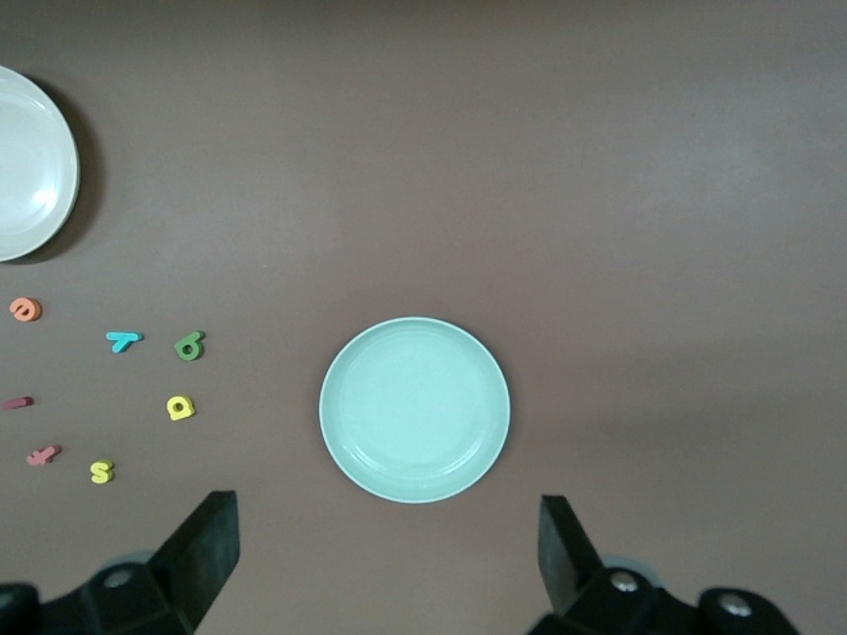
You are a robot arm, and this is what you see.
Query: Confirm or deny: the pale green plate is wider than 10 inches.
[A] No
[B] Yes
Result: A
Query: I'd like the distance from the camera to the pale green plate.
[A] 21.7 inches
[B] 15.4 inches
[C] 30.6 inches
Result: A
